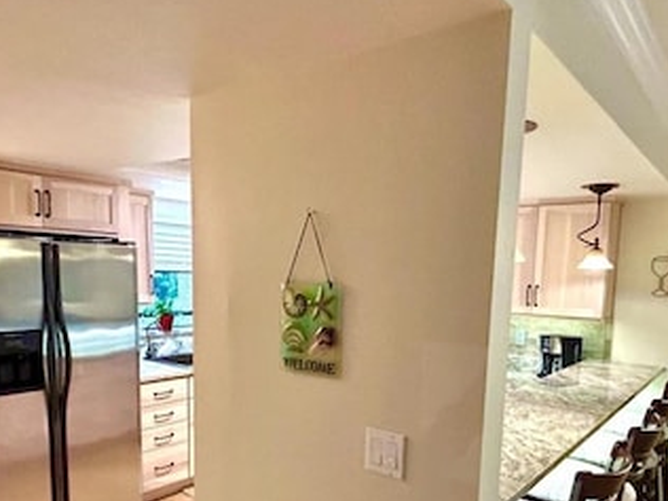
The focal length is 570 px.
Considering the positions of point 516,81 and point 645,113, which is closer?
point 516,81

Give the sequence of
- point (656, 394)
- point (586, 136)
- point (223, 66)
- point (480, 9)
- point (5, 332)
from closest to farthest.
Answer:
point (480, 9), point (223, 66), point (586, 136), point (5, 332), point (656, 394)

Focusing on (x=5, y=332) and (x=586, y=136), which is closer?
(x=586, y=136)

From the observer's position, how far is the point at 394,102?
4.83 feet

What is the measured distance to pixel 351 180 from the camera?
1.55 metres

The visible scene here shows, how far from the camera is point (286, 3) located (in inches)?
51.3

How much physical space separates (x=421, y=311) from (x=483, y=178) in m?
0.34

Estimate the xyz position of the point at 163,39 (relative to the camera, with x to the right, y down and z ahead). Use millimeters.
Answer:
(-416, -502, 1521)

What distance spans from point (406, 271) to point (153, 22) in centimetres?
83

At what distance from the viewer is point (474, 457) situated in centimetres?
127

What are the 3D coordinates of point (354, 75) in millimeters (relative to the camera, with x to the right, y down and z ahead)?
(55, -434, 1558)

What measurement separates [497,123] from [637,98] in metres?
1.44

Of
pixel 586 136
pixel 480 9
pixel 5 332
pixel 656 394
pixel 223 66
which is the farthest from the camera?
pixel 656 394

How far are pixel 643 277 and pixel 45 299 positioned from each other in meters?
3.68

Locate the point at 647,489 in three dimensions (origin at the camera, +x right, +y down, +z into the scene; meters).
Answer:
(1.56, 1.19, 2.63)

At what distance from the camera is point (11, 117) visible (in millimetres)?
2272

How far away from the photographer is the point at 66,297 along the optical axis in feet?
10.1

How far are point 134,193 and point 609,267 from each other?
3.09 meters

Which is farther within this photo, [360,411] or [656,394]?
[656,394]

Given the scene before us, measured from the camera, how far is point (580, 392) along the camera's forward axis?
9.86 ft

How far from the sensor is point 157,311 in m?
4.75

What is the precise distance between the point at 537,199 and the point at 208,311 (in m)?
2.75

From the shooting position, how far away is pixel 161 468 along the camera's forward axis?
12.3 feet
